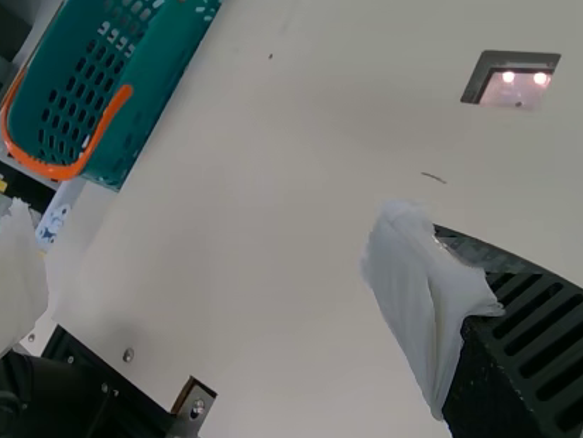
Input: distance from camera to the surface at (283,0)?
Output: 0.650 metres
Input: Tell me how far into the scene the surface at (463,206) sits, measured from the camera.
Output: 0.438 metres
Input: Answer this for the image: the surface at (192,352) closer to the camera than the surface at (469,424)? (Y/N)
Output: N
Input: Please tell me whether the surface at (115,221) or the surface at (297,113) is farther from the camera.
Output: the surface at (115,221)
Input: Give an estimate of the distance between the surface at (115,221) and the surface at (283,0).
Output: 0.324 metres
